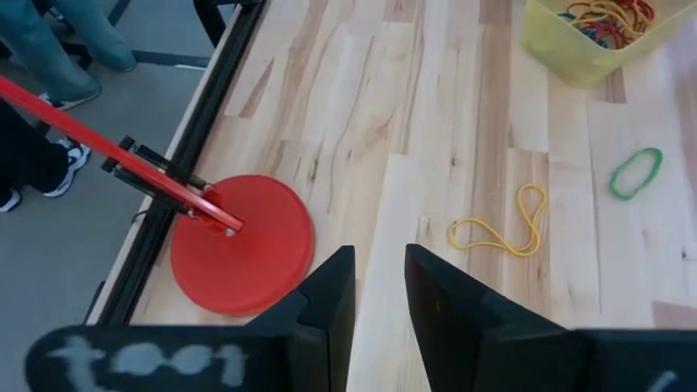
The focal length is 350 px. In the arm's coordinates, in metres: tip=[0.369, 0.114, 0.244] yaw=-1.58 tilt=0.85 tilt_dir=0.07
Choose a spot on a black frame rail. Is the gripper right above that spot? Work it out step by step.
Black frame rail: pixel (134, 273)
Spot straight below the gripper: (386, 348)
Offset right in the picture ≈ -0.254 m
Offset up in the picture ≈ 0.070 m
Picture right, in the arm's axes = (cos(yaw), sin(yaw)) = (cos(-1.58), sin(-1.58)) = (-0.009, -1.000)
Picture up, in the arm's axes = (-sin(yaw), cos(yaw)) = (1.000, -0.009)
Move = offset right × picture right + offset up × picture up = -0.254 × (-0.009, -1.000) + 0.070 × (1.000, -0.009) = (0.072, 0.253) m
New position = tip + move = (0.369, 0.114) + (0.072, 0.253) = (0.441, 0.367) m
Length of the move = √(0.072² + 0.253²) = 0.263 m
Lined up (within 0.02 m)? 0.263 ≥ 0.02, so no
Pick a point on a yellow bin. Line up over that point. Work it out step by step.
Yellow bin: pixel (574, 58)
Spot straight below the gripper: (386, 348)
Offset right in the picture ≈ 0.227 m
Offset up in the picture ≈ 0.298 m
Picture right, in the arm's axes = (cos(yaw), sin(yaw)) = (cos(-1.58), sin(-1.58)) = (-0.009, -1.000)
Picture up, in the arm's axes = (-sin(yaw), cos(yaw)) = (1.000, -0.009)
Move = offset right × picture right + offset up × picture up = 0.227 × (-0.009, -1.000) + 0.298 × (1.000, -0.009) = (0.296, -0.230) m
New position = tip + move = (0.369, 0.114) + (0.296, -0.230) = (0.665, -0.116) m
Length of the move = √(0.296² + (-0.230)²) = 0.375 m
Lined up to begin with (within 0.02 m)? 0.375 ≥ 0.02, so no
